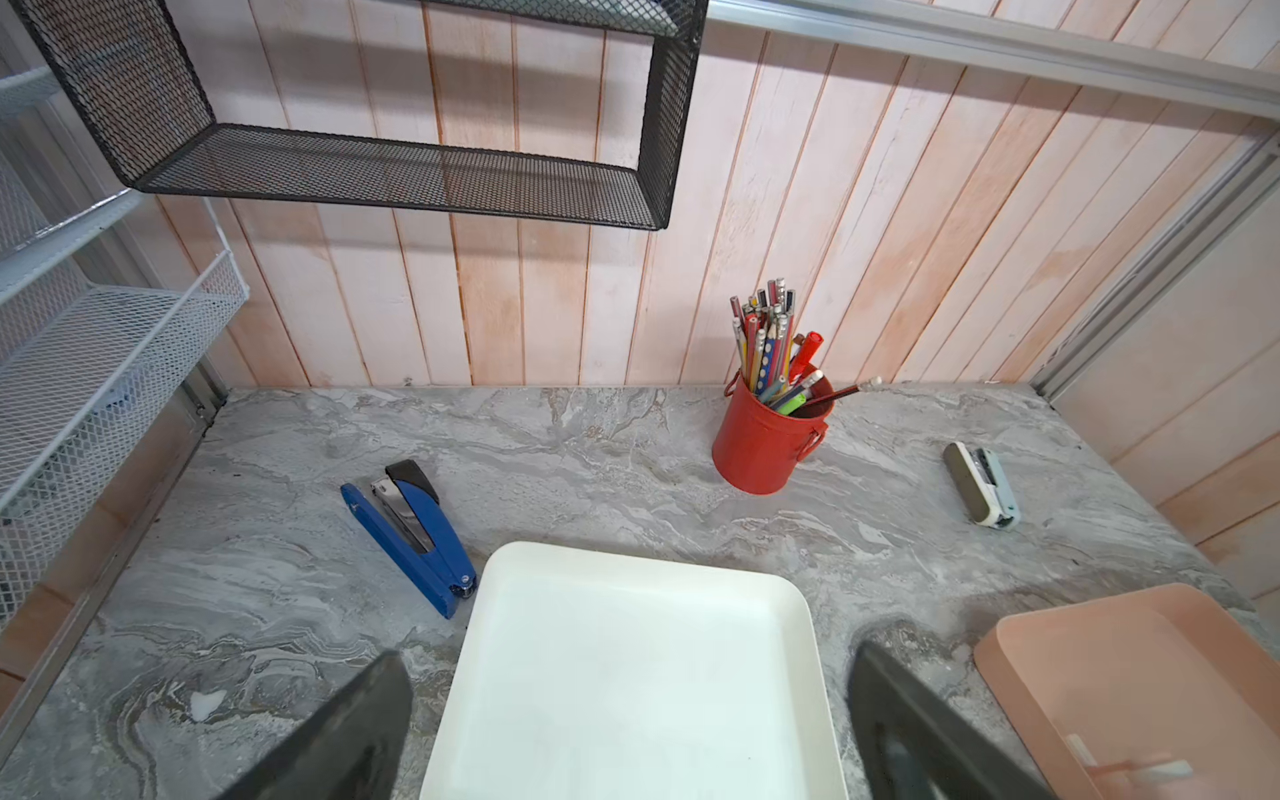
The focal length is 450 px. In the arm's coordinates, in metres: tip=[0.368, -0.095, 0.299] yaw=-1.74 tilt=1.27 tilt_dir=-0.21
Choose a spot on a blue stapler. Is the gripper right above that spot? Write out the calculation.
Blue stapler: at (413, 533)
Going straight down, the gripper lands: below the image
Offset right in the image ≈ -0.155 m
Offset up in the image ≈ 0.175 m
Image right, in the arm's axes = (cos(yaw), sin(yaw)) = (cos(-1.74), sin(-1.74)) = (-0.168, -0.986)
Image up, in the arm's axes = (-sin(yaw), cos(yaw)) = (0.986, -0.168)
Move = offset right * image right + offset up * image up = -0.155 * (-0.168, -0.986) + 0.175 * (0.986, -0.168) = (0.199, 0.123) m
Goal = tip + move = (0.368, -0.095) + (0.199, 0.123) = (0.567, 0.028) m
Length of the move = sqrt(0.199^2 + 0.123^2) = 0.234 m
Lined up (within 0.02 m)? 0.234 >= 0.02, so no
